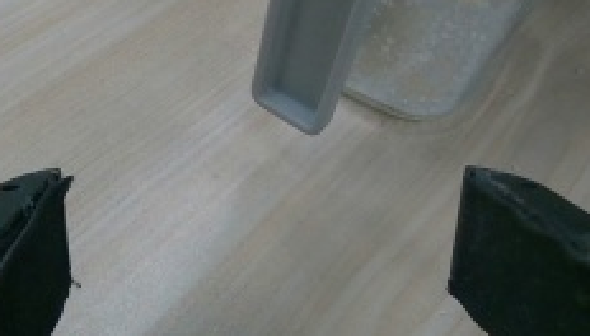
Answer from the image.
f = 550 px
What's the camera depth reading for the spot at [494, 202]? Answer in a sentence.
It's roughly 9.0 cm from the lens.
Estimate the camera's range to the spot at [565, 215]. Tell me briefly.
Estimated at 8.2 cm.
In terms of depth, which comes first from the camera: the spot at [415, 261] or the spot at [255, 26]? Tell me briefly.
Should be the spot at [415, 261].
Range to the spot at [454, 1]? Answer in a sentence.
I'd estimate 14.7 cm.
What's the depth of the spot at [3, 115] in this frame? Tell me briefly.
15.8 cm or so.
